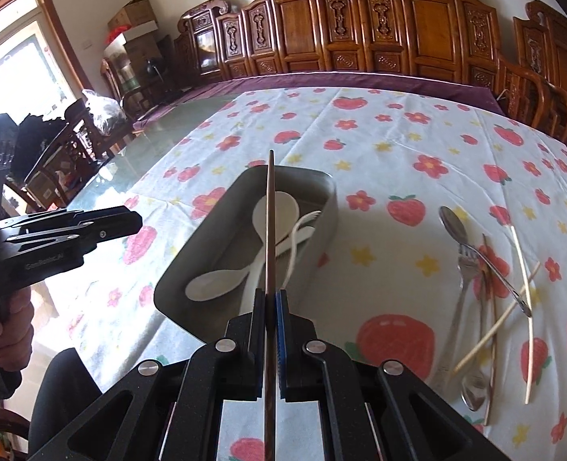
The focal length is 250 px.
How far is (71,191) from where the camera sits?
903 mm

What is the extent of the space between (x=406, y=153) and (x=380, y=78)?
2.665ft

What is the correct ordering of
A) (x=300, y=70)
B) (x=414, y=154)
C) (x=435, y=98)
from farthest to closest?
(x=300, y=70) > (x=435, y=98) > (x=414, y=154)

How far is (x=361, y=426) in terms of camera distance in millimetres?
45

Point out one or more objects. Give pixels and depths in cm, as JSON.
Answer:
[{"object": "metal tray", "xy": [324, 185], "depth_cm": 27.2}, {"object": "dark brown chopstick", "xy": [270, 215], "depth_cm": 14.6}, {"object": "metal spoon", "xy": [452, 223], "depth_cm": 23.6}, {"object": "cream fork", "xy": [293, 235], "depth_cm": 26.9}, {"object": "metal fork", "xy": [464, 263], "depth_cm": 19.5}]

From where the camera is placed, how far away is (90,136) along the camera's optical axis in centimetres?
112.8

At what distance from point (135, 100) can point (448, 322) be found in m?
1.93

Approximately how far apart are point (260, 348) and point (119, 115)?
1.99 meters

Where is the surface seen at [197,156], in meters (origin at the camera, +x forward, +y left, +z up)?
(0.486, 0.180, 0.158)

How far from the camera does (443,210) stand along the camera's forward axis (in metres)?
0.24

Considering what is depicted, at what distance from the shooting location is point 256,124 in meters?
0.52

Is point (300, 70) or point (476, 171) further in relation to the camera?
point (300, 70)

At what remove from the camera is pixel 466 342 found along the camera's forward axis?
0.16m

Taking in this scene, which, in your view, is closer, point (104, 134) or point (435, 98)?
point (435, 98)

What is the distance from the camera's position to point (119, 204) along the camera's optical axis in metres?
0.46

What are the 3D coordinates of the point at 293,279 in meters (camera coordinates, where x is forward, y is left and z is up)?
(0.197, -0.008, -0.039)

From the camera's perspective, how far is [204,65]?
1.43m

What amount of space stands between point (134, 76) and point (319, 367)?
2.05 meters
